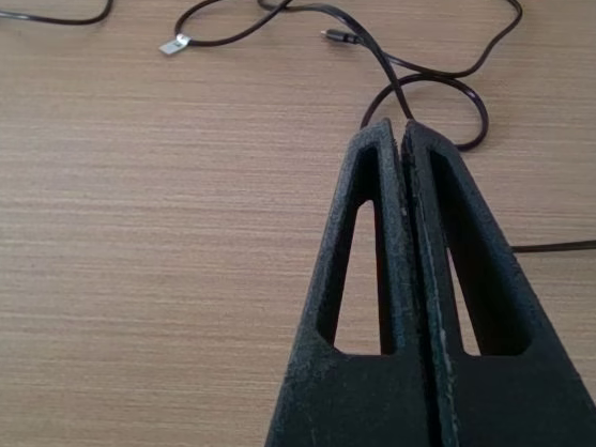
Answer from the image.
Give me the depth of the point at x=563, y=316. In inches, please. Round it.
about 13 in
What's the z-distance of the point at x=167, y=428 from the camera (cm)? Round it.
about 28 cm
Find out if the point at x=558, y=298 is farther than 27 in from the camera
nope
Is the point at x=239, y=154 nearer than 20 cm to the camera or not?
nope
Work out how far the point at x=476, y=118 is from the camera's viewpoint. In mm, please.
about 400 mm
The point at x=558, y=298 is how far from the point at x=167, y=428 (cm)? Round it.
about 19 cm
